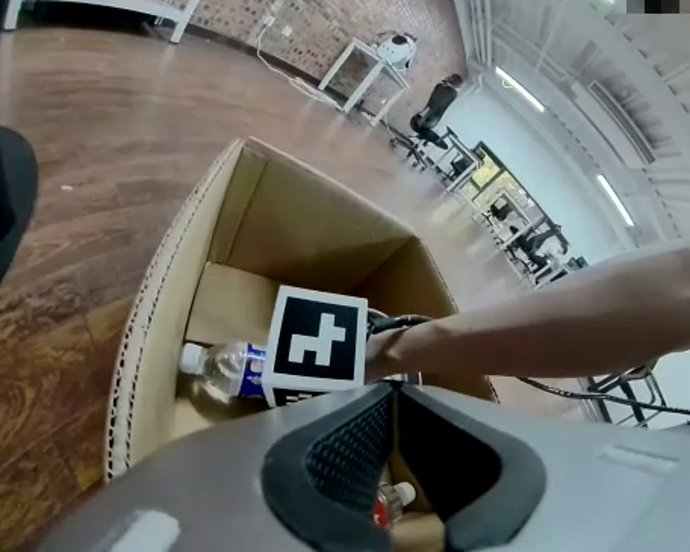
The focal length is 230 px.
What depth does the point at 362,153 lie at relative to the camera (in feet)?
4.708

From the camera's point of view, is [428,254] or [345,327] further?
[428,254]

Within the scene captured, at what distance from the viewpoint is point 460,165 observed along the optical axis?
4328mm

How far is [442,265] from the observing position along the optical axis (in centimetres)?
101.0

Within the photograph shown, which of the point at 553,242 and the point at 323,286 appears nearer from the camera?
the point at 323,286

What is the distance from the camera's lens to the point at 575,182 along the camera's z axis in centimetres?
337.4

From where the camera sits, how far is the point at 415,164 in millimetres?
2953

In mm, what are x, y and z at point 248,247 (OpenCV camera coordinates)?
(-146, -43, 346)

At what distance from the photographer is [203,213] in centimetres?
17.6

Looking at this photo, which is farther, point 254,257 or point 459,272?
point 459,272

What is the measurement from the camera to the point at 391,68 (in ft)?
6.719

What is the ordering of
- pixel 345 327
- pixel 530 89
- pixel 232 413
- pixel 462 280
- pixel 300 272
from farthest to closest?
pixel 530 89 → pixel 462 280 → pixel 300 272 → pixel 232 413 → pixel 345 327

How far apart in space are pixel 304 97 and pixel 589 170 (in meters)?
5.683

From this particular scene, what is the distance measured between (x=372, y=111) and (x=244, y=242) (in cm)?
434.1

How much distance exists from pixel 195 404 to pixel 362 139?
201.7cm

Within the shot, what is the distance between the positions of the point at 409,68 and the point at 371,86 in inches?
32.69

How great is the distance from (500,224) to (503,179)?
4.087 ft

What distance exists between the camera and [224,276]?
0.355 m

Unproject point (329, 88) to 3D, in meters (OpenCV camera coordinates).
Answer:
(-0.316, -2.492, 2.600)

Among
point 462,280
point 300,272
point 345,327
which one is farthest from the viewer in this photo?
point 462,280

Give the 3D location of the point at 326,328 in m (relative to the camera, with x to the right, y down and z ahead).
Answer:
(-0.013, 0.034, 0.149)

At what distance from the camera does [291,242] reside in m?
0.352

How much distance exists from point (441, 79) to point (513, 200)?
3116mm
